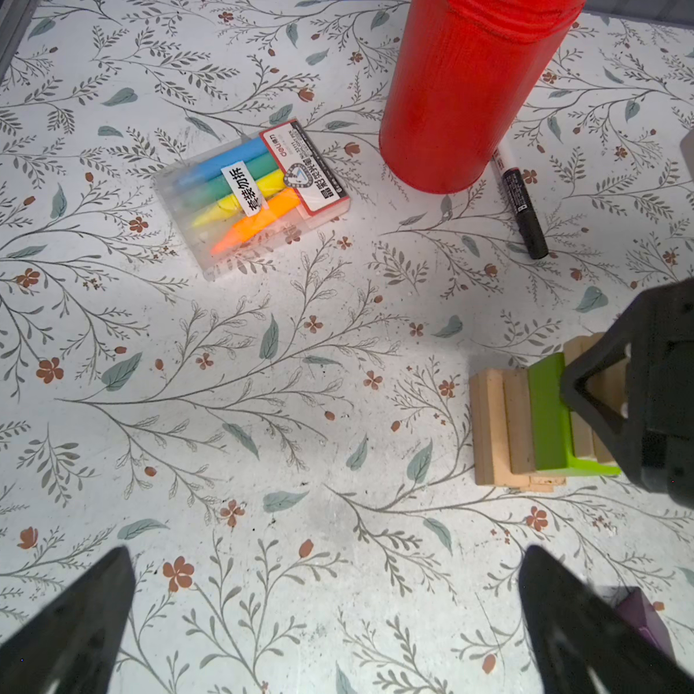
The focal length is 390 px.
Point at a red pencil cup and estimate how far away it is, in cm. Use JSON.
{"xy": [477, 51], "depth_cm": 25.1}
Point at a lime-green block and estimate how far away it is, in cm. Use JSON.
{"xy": [558, 461], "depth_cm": 21.0}
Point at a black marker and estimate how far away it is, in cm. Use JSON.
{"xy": [504, 157], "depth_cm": 36.4}
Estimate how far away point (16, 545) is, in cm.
25.0
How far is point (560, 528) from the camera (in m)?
0.28
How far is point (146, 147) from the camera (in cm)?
35.3
